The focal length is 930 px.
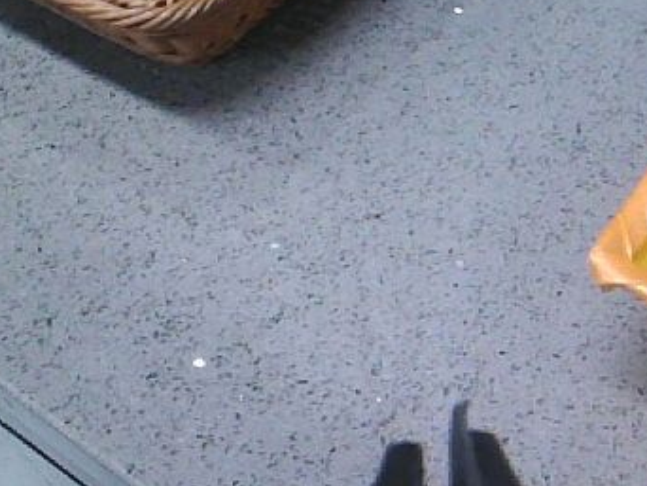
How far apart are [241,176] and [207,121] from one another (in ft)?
0.14

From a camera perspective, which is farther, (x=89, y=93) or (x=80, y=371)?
(x=89, y=93)

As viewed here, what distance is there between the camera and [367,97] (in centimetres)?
45.9

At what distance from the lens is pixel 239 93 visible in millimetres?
470

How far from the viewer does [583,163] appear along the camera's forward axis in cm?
41.8

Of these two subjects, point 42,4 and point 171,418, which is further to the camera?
point 42,4

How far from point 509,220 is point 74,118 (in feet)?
0.71

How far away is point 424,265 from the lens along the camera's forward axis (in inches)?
15.41

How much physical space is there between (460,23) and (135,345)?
0.782 feet

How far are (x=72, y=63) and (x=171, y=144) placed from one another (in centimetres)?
8.3

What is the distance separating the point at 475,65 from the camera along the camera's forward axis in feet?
1.53

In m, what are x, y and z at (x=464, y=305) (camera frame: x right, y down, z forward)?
(0.058, 0.026, 0.377)

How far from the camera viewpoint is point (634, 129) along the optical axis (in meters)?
0.43

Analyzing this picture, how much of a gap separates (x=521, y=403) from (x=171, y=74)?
0.821 ft

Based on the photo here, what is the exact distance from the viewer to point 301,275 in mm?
396

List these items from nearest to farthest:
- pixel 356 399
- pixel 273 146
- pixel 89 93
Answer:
pixel 356 399
pixel 273 146
pixel 89 93

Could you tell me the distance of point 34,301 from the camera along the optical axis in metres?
0.40

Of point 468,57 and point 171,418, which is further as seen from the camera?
point 468,57

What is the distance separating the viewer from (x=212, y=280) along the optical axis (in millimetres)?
399

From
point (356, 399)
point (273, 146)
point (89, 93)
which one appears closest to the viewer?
point (356, 399)

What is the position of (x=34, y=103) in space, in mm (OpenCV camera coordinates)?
(-140, -69, 480)

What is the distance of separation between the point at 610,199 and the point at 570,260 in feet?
0.13

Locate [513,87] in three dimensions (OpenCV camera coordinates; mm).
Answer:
(94, -77, 454)
